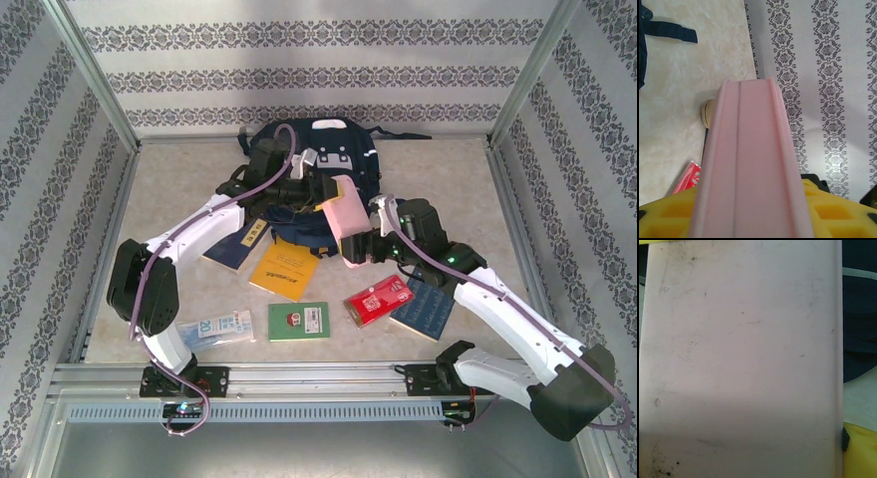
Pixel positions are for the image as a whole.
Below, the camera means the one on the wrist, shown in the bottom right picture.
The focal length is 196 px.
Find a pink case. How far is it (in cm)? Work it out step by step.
Pixel: (740, 354)
Endpoints: (639, 359), (842, 359)
Size in pixels = 842 - 639 = 203 px
Real size ~ 8.8 cm
Distance from the camera = focal length * real size / size in pixels = 196 * 8.8 / 203 = 8.5 cm
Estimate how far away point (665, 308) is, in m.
0.087
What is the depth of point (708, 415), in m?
0.082
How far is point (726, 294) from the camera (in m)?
0.085
